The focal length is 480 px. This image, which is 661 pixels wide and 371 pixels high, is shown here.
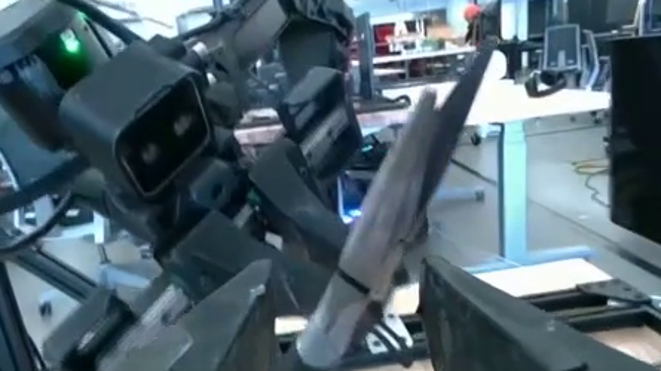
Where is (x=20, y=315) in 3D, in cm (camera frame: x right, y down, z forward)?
(-34.4, 14.4, 50.8)

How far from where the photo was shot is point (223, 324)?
7.0cm

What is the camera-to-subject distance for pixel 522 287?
2.223 feet

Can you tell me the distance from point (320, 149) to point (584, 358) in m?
0.197

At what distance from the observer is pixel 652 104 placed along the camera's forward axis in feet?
0.994

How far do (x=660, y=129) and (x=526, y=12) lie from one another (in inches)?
169.71

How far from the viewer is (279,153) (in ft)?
0.703

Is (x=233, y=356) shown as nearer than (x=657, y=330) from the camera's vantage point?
Yes

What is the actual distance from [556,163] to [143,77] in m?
3.805

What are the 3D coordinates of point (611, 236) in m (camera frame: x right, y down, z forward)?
(1.321, 0.243, 2.319)

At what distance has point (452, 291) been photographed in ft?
0.306

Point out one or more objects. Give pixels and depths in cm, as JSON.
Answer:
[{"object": "slim grey handle", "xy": [389, 236], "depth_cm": 12.9}]

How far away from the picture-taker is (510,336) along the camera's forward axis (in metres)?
0.073

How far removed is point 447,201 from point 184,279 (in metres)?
3.100

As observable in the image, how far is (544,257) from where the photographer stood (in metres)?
2.125

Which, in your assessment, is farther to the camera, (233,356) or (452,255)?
(452,255)

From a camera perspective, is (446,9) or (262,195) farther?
(446,9)

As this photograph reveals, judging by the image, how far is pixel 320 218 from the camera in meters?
0.200
